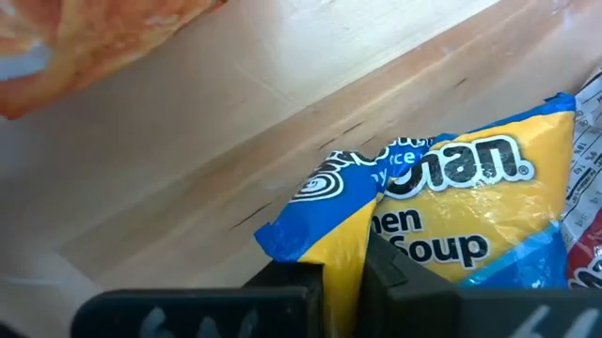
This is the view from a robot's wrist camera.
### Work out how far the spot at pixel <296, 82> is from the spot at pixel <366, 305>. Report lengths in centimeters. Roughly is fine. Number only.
6

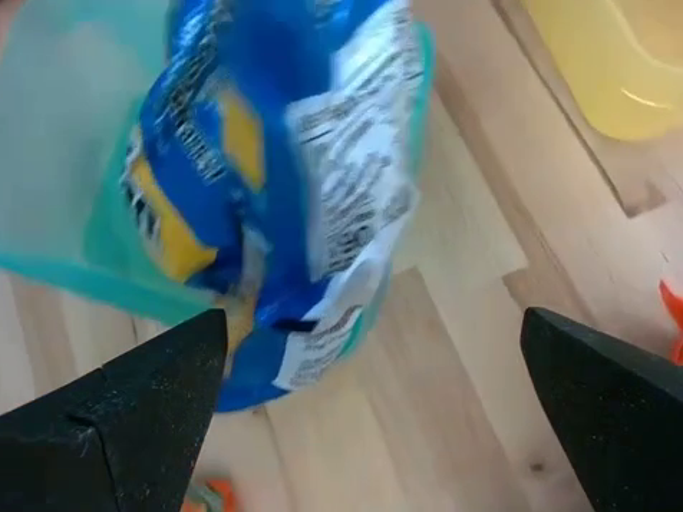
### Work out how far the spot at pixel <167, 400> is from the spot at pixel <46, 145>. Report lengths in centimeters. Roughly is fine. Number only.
26

